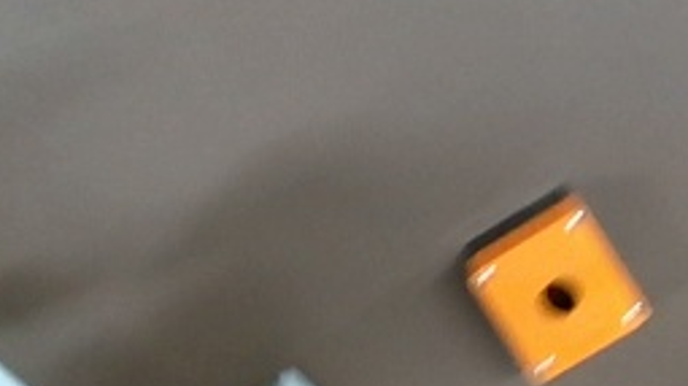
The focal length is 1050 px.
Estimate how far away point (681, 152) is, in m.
0.644
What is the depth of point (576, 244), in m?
0.590
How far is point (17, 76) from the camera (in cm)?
64.1
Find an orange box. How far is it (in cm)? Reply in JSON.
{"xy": [549, 279], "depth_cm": 59.0}
